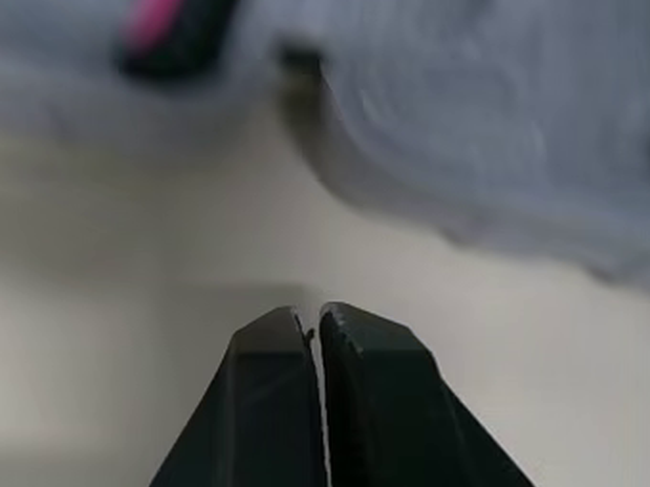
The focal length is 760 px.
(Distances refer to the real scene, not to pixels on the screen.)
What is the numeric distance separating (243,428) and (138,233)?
0.055 metres

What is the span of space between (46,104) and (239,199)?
33mm

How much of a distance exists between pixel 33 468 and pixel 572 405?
0.081 metres

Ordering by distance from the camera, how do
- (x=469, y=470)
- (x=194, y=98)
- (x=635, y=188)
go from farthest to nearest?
1. (x=635, y=188)
2. (x=194, y=98)
3. (x=469, y=470)

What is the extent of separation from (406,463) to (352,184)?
0.057 m

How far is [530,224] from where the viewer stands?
0.111 meters

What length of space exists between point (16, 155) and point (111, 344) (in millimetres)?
34

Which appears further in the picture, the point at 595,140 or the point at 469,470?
the point at 595,140

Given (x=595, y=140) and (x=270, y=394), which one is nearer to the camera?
(x=270, y=394)

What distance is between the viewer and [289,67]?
118 mm

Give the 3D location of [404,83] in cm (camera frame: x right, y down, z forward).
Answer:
(1.3, -2.6, 12.6)

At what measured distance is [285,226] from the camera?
0.119 meters

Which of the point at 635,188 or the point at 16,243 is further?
the point at 635,188

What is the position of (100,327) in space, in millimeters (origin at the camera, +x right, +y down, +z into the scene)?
(-33, 12, 107)

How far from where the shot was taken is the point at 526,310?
123 mm

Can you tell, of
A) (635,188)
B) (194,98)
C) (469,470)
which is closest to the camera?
(469,470)

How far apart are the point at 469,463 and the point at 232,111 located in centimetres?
6.2

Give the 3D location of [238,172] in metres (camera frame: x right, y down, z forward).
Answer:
(-0.014, -0.011, 0.121)

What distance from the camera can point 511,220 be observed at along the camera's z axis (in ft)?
0.365

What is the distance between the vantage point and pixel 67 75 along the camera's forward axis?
0.328ft

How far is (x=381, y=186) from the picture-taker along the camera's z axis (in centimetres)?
11.1

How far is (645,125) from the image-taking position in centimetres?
13.7

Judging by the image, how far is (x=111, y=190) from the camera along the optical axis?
115 mm
